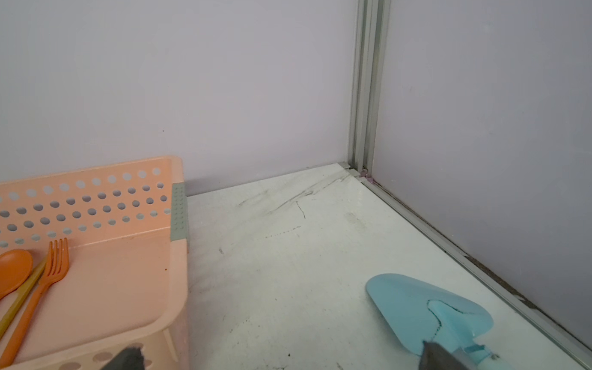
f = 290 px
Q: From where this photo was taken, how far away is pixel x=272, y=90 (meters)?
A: 0.417m
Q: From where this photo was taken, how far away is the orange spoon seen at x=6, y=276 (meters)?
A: 0.249m
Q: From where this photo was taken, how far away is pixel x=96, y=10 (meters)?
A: 0.299m
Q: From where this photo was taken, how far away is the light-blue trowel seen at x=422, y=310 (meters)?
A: 0.213m
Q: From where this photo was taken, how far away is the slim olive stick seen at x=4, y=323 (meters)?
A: 0.215m
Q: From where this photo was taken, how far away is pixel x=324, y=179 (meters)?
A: 0.428m
